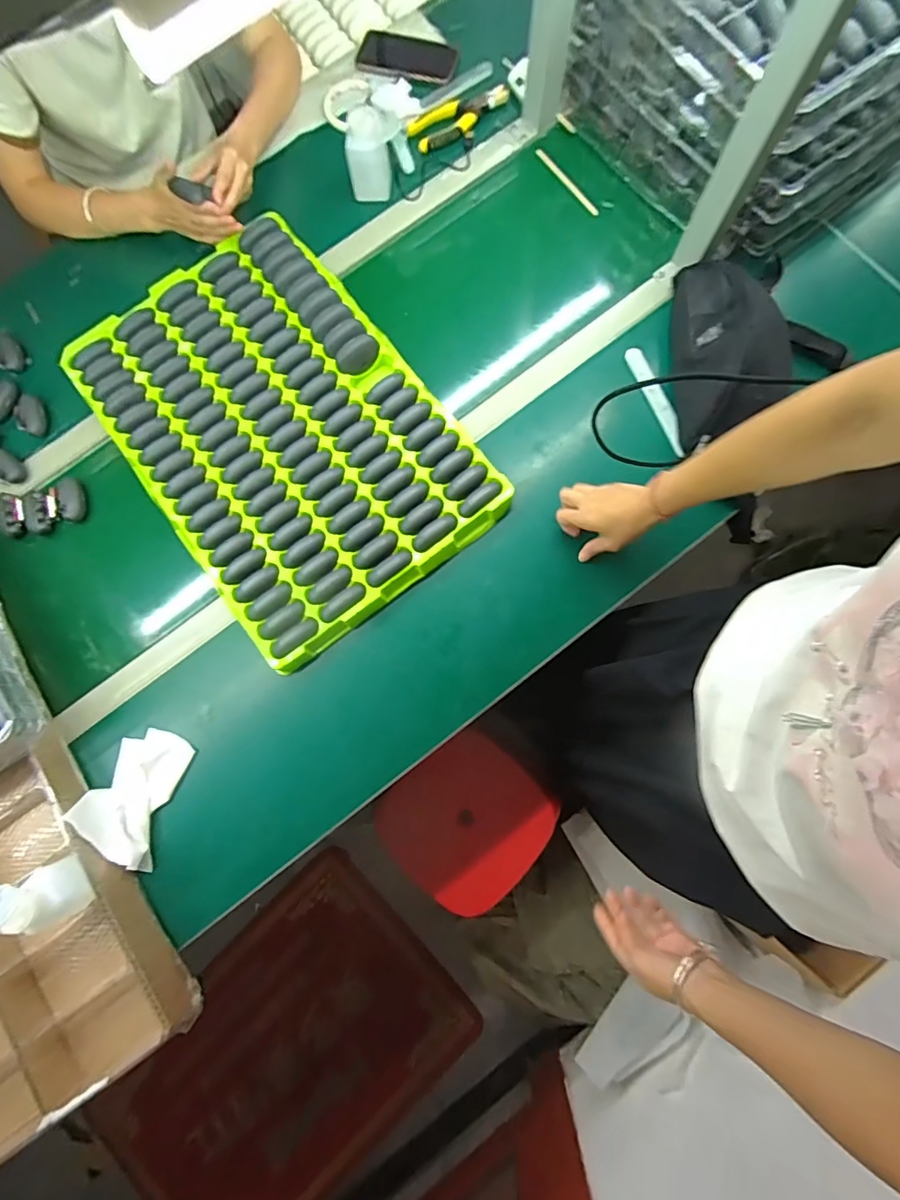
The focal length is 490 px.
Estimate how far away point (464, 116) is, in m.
0.785
